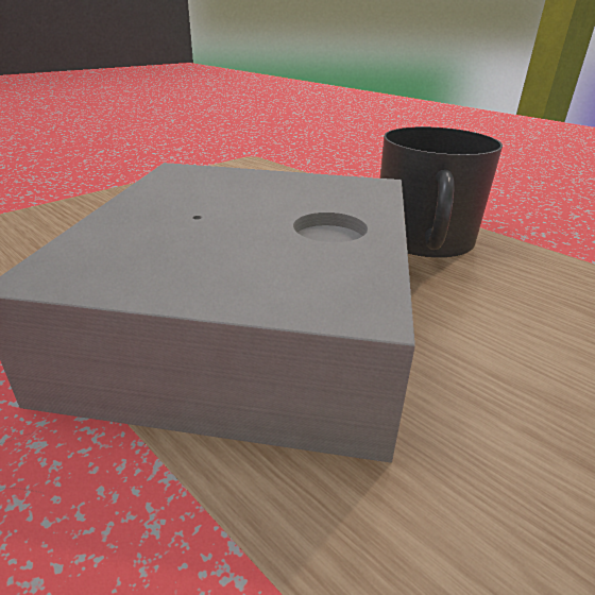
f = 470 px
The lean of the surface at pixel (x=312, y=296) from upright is 90°.
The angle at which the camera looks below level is 32°.
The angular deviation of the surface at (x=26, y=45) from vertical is 0°.
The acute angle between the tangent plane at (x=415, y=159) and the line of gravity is 1°.
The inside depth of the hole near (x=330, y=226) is 0.8 cm.
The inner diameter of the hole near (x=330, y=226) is 3.9 cm.
